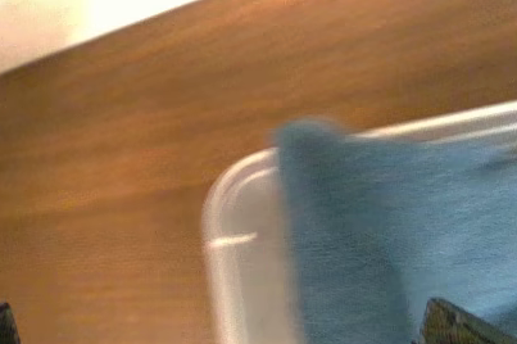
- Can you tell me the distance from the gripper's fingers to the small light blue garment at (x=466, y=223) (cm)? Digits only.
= 18.4
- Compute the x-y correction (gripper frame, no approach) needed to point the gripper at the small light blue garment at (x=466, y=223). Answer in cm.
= 13.2 to the right, then 5.0 down
